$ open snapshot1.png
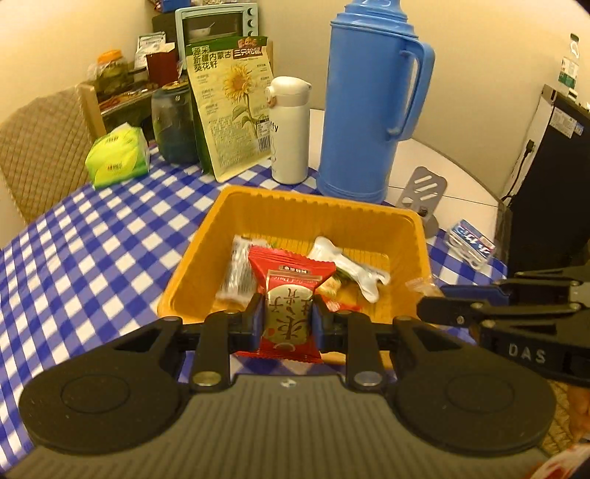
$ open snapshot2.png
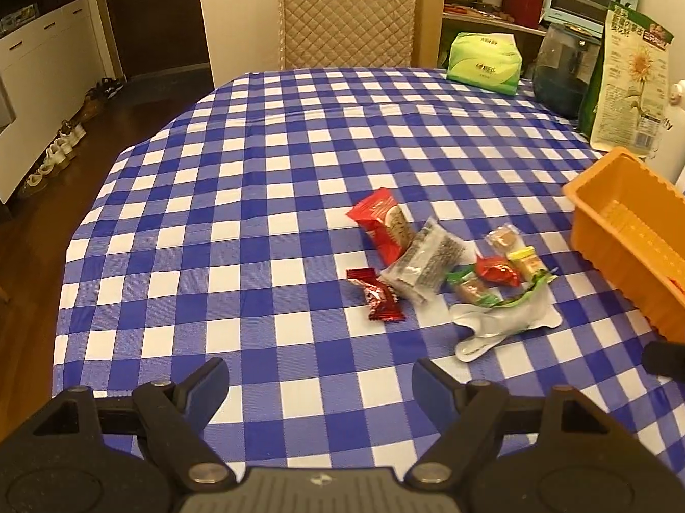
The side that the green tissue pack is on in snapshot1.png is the left.
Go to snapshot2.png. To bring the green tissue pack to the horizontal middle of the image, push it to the left.
